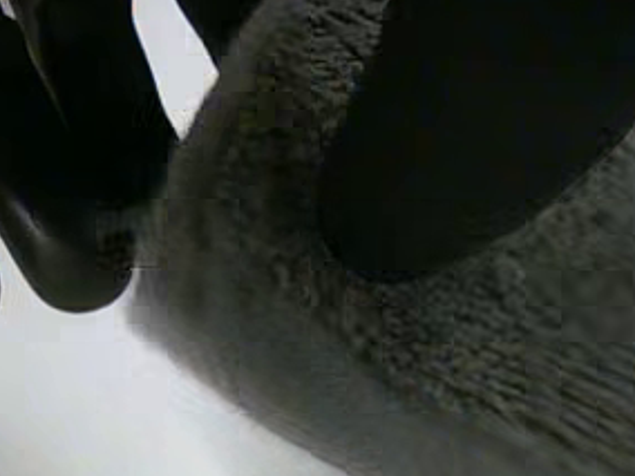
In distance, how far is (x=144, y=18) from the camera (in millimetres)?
537

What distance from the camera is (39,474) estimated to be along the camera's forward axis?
14.74 inches

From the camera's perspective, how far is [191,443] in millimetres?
307

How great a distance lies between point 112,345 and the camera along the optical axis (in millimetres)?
380

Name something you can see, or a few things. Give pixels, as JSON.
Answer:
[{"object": "towel", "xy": [571, 374]}]
